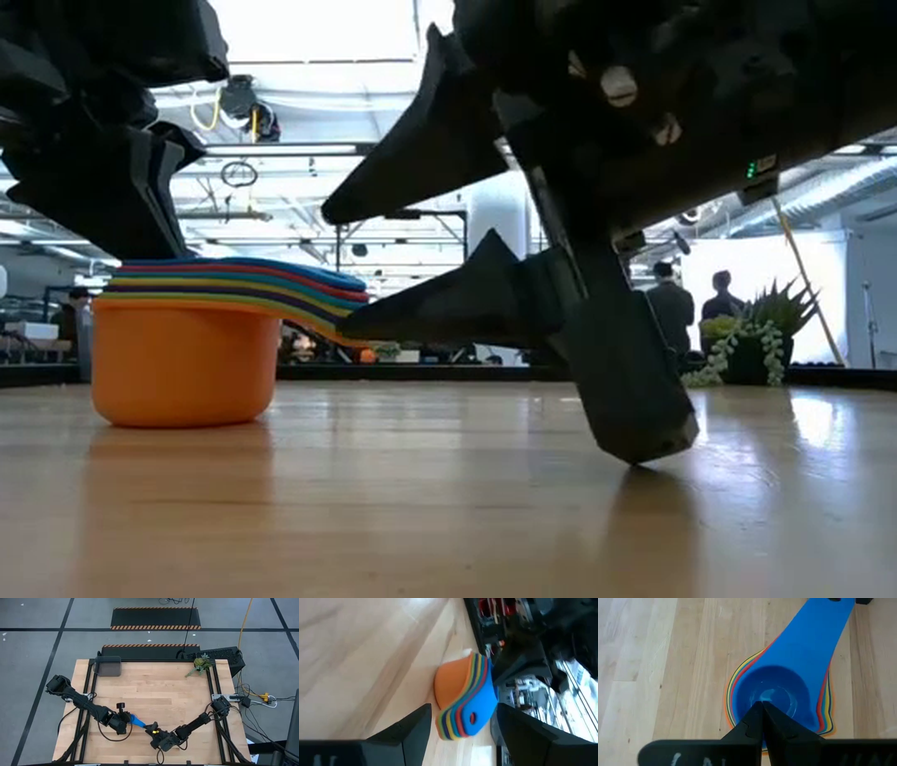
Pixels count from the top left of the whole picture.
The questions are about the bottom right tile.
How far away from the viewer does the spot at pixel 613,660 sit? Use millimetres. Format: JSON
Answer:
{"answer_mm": 238}
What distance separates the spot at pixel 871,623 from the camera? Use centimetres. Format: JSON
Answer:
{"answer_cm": 16.0}
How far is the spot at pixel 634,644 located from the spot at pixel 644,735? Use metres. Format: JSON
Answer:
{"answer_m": 0.142}
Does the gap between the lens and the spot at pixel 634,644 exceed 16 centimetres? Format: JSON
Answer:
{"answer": true}
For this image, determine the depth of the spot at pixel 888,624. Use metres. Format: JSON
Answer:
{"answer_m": 0.156}
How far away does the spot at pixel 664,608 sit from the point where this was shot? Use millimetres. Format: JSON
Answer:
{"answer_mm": 235}
